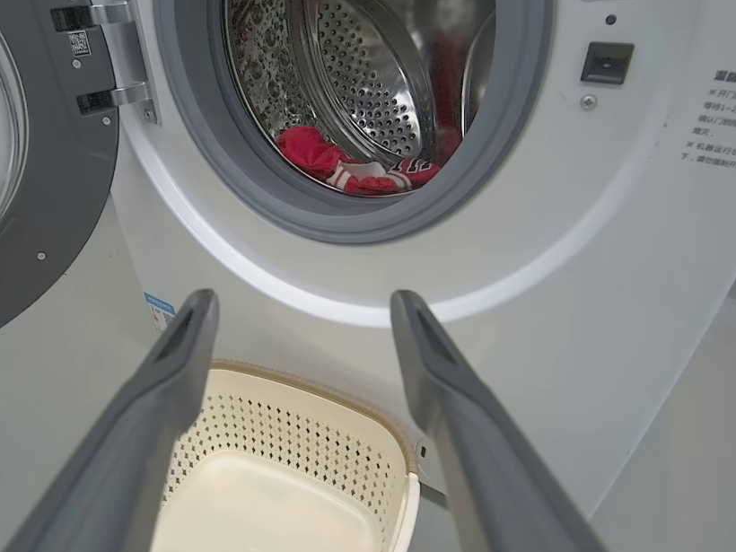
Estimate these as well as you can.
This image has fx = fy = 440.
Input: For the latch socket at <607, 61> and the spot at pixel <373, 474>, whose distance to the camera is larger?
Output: spot at pixel <373, 474>
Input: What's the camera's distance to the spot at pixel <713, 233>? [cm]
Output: 24.9
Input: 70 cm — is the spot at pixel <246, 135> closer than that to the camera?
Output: yes
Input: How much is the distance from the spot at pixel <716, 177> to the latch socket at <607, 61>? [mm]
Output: 76
